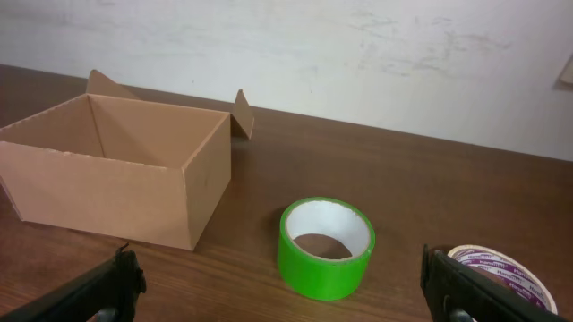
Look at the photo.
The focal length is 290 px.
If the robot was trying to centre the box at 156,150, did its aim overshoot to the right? yes
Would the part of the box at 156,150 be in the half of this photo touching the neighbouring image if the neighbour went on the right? no
